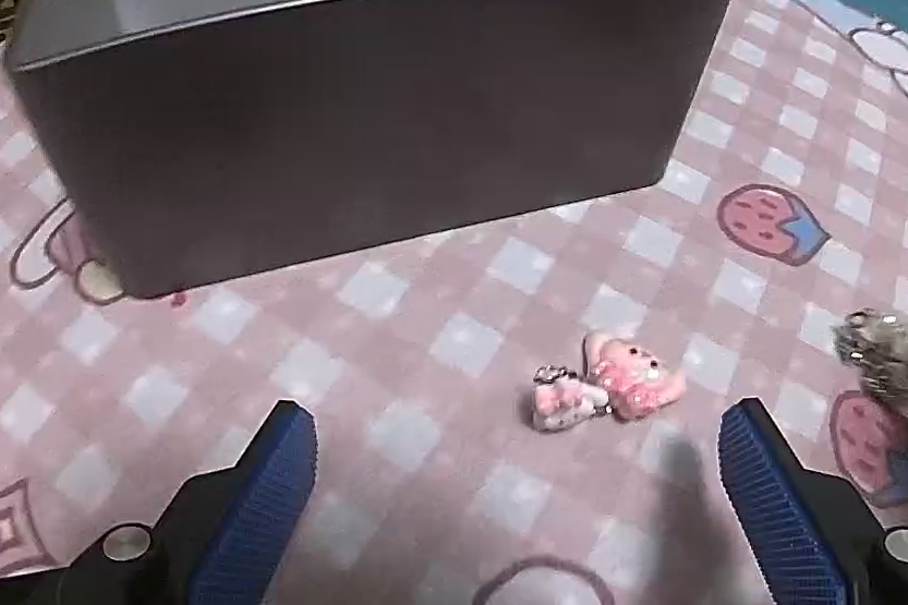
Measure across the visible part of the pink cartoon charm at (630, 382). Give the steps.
True size ≈ 2.1 cm
Edge pixels: (584, 352), (665, 405)
Size in the image = sqrt((665 - 584)^2 + (405 - 352)^2) = 97 px
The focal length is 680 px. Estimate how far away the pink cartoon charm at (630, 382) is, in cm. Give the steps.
Depth = focal length * true size / size in the image = 680 * 2.1 / 97 = 14.7 cm
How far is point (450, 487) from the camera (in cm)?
12.4
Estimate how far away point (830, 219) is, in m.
0.179
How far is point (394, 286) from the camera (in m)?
0.150
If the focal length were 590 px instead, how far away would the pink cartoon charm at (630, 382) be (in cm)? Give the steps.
Depth = focal length * true size / size in the image = 590 * 2.1 / 97 = 12.8 cm
